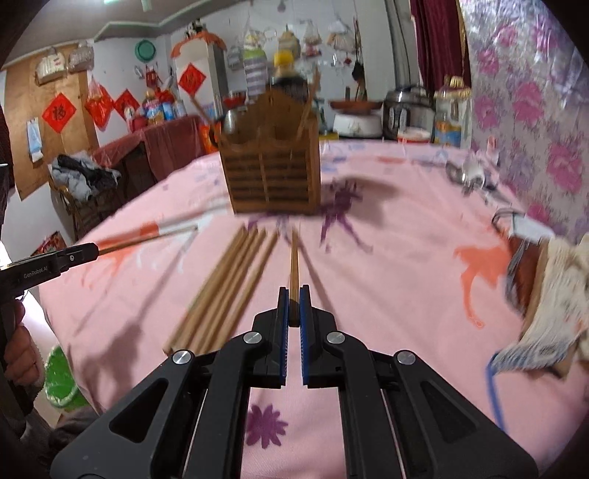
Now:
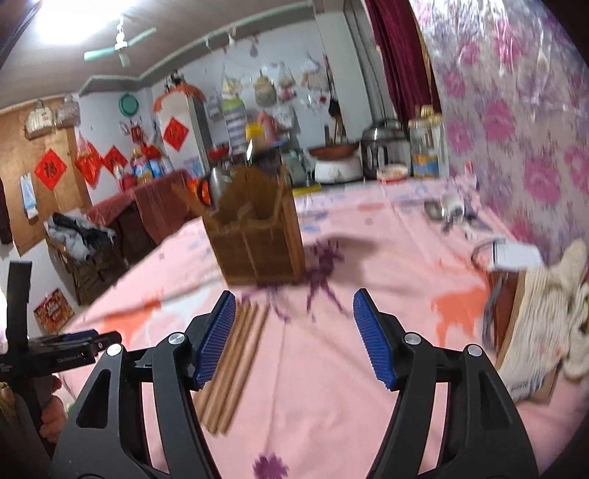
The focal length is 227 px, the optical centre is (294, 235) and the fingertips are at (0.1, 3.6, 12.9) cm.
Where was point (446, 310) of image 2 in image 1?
[469, 262]
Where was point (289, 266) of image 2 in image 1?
[305, 193]
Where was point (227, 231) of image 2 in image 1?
[242, 150]
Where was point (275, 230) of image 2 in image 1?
[296, 152]
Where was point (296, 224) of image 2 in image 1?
[317, 152]
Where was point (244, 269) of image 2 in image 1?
[255, 194]
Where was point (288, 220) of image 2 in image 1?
[310, 143]
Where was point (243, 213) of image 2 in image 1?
[263, 131]
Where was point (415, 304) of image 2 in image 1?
[437, 249]
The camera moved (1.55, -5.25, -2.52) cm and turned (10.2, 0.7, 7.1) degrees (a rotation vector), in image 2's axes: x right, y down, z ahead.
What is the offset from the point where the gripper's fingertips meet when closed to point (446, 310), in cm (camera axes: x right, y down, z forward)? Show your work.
In image 1: (469, 262)
Lens distortion: too large to triangulate
Depth by eye ~ 22.6 cm
Right of the camera ~ 19.0 cm
Down from the camera ~ 9.4 cm
From the fingertips = (right, down, depth) - fingertips = (19.0, 9.4, 22.6) - (0.1, 3.6, 12.9) = (18.9, 5.8, 9.7) cm
Between the fingers? no
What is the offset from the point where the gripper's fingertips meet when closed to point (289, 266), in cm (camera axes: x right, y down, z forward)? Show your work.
In image 1: (305, 193)
Lens distortion: small
Without the rotation = (305, 193) rotated by (-10.2, -0.7, -7.1) degrees = (299, 233)
Disparity in y = 233 - 266 = -33 px
Pixels from centre = 233 - 235 = -2 px
Depth = (focal length * move down - pixels from centre * move ahead) / disparity = (227 * (-5.25) - (-2) * (-2.52)) / (-33) = (-1191.75 - 5.04) / (-33) = -1196.79 / (-33) = 36.3 cm
Right of the camera = (x - centre x) * depth / focal length = (289 - 294) * 36.3 / 227 = -0.8 cm
Down from the camera = (y - centre y) * depth / focal length = (266 - 235) * 36.3 / 227 = 5.0 cm
From the fingertips = (right, down, depth) - fingertips = (-0.8, 5.0, 36.3) - (0.1, 3.6, 12.9) = (-0.9, 1.4, 23.4) cm
Between the fingers? no
